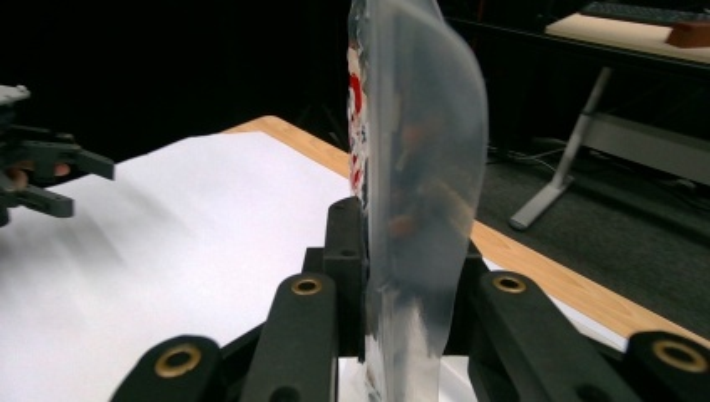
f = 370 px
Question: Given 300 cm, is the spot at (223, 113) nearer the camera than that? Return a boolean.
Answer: True

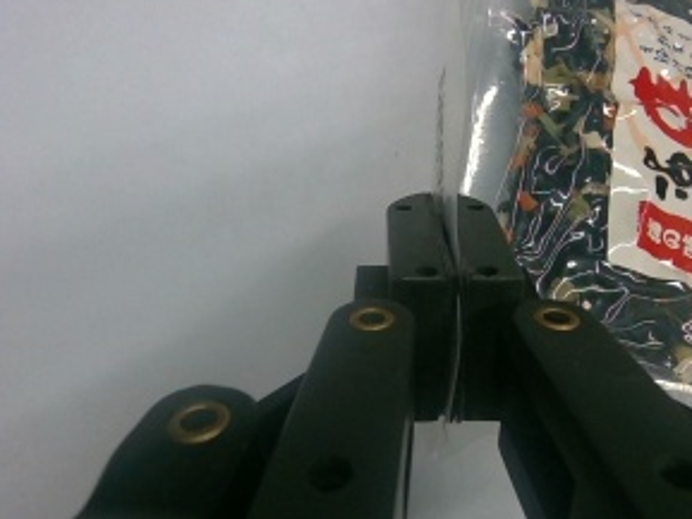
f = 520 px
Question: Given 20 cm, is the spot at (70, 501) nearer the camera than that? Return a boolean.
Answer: True

